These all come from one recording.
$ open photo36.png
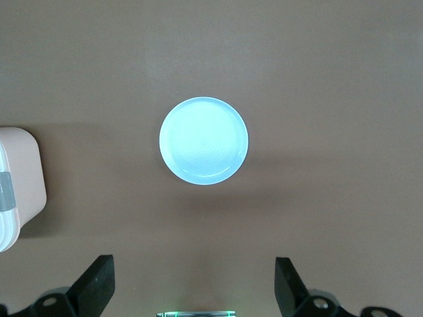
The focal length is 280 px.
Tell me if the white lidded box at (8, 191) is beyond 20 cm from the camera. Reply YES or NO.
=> YES
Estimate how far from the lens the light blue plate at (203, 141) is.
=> approximately 58.6 cm
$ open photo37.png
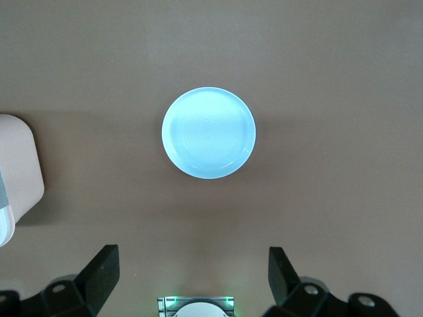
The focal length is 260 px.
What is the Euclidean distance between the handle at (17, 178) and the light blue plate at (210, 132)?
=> approximately 35.5 cm
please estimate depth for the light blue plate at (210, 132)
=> approximately 51.7 cm
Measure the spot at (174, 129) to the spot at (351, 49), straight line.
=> approximately 36.9 cm
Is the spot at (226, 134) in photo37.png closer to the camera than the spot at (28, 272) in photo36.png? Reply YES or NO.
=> YES
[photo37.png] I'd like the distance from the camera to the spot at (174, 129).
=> approximately 51.2 cm
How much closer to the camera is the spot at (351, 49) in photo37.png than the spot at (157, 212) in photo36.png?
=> 15.0 cm
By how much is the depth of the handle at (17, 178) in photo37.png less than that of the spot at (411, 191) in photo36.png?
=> 16.7 cm
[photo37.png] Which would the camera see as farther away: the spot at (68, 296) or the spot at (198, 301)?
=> the spot at (198, 301)
